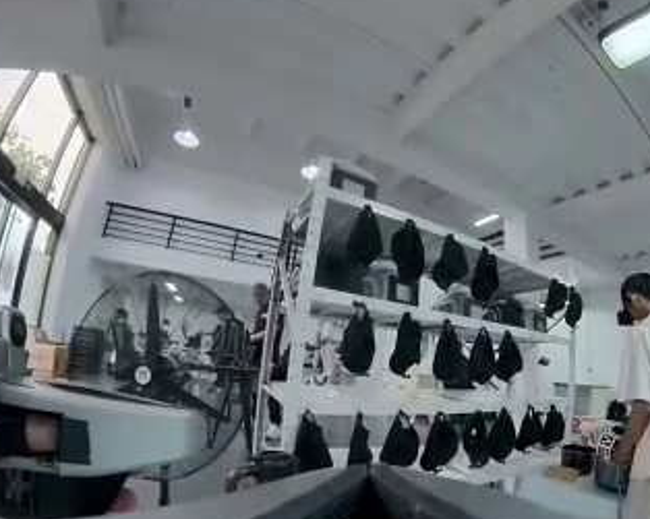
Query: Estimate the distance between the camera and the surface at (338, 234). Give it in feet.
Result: 4.8 ft.
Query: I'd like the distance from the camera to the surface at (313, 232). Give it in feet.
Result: 4.1 ft.
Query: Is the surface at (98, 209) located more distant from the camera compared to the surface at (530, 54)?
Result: Yes.
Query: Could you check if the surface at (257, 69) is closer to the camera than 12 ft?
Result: Yes.
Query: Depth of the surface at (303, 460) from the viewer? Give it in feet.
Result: 3.1 ft.
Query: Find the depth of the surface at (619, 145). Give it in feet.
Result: 5.8 ft.
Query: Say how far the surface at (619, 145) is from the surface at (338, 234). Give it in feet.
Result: 7.8 ft.
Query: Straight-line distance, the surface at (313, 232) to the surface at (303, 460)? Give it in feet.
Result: 2.8 ft.
